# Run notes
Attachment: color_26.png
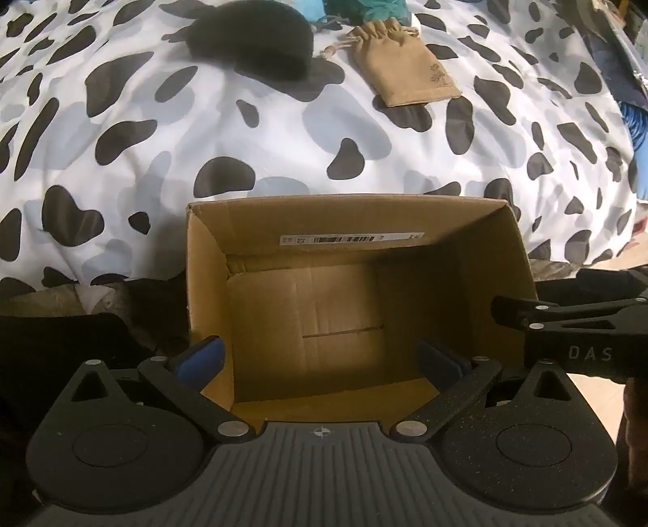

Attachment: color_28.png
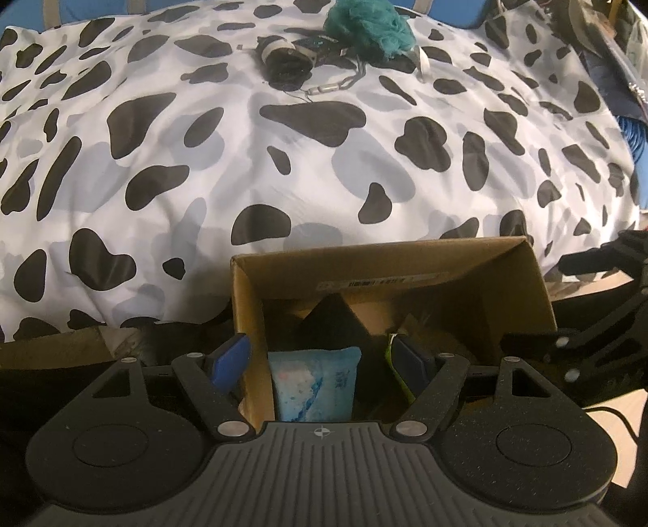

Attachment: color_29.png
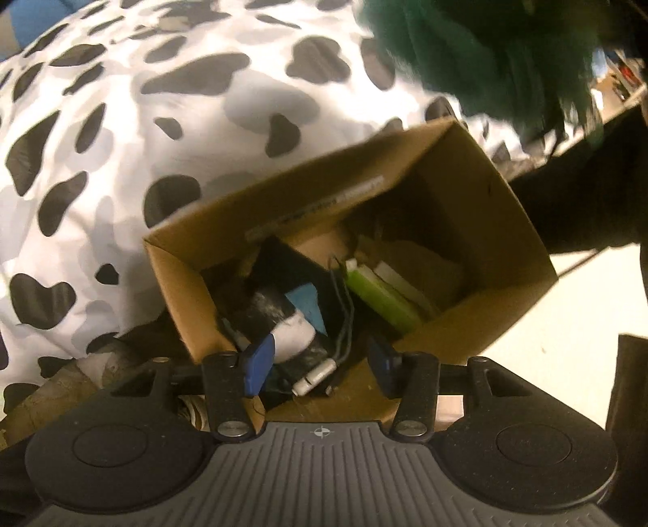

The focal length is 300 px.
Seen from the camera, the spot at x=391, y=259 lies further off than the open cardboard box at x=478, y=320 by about 105 millimeters.
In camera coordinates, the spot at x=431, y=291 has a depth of 302 millimeters.
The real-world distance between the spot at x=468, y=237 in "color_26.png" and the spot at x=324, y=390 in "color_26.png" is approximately 219 millimeters.
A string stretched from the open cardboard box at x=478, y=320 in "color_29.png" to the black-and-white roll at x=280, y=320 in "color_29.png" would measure 155 millimeters.
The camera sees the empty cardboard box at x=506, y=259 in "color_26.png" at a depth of 230 millimeters.
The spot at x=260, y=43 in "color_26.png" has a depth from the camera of 202 millimeters.
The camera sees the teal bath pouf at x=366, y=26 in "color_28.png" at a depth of 293 millimeters.
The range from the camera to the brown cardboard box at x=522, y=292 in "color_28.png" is 241 millimeters.
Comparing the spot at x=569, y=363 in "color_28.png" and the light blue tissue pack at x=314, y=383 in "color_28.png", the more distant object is the light blue tissue pack at x=314, y=383 in "color_28.png".
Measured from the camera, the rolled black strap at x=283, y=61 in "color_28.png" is 279 millimeters away.
